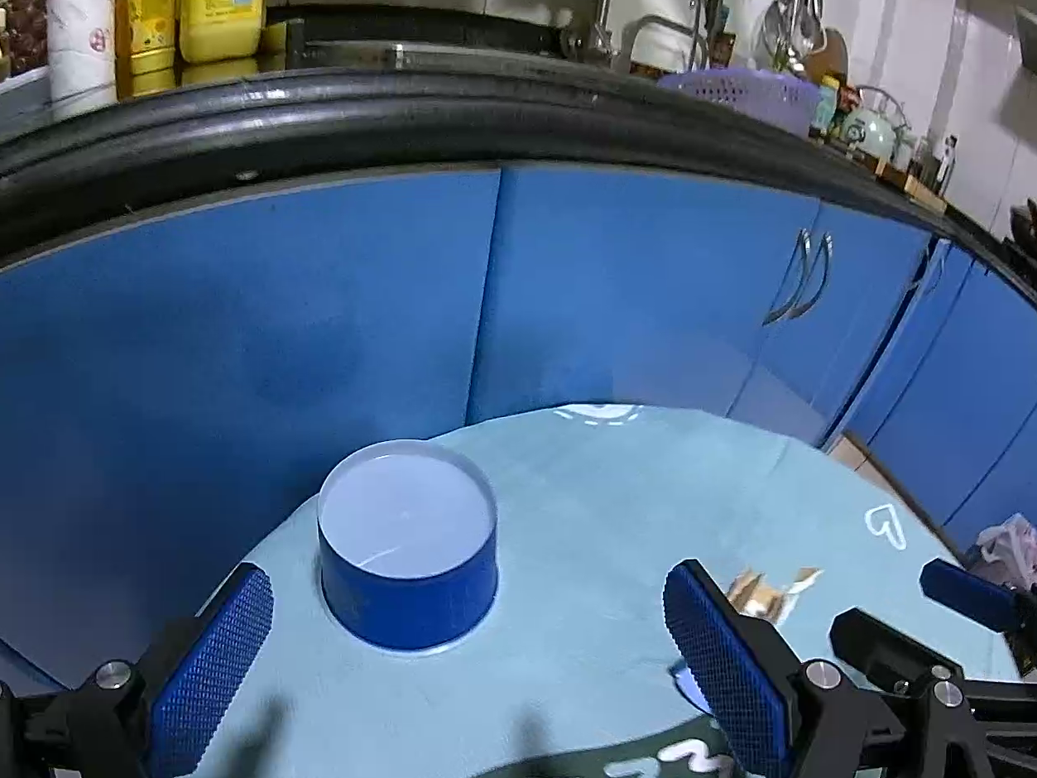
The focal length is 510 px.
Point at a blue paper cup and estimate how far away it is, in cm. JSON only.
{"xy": [406, 514], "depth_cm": 19.1}
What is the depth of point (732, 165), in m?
0.27
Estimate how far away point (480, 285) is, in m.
0.25
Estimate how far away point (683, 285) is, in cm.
33.4
